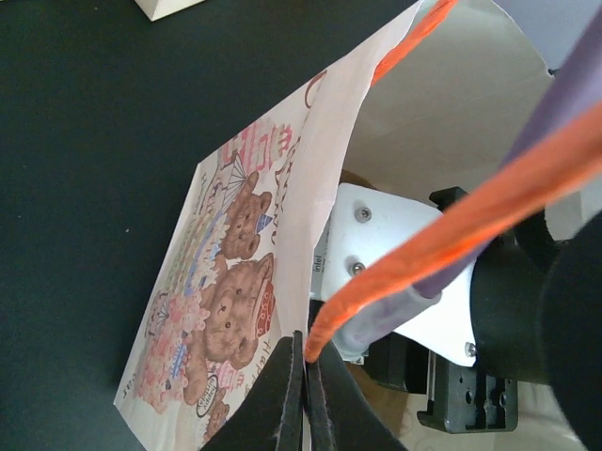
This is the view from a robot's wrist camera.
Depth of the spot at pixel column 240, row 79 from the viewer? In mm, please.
394
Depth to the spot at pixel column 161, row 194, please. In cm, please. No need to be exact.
34
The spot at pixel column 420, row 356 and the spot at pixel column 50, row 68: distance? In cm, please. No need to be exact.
37
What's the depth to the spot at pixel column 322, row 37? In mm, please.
453
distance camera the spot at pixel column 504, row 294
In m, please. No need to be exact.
0.13
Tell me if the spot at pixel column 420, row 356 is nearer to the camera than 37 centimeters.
yes
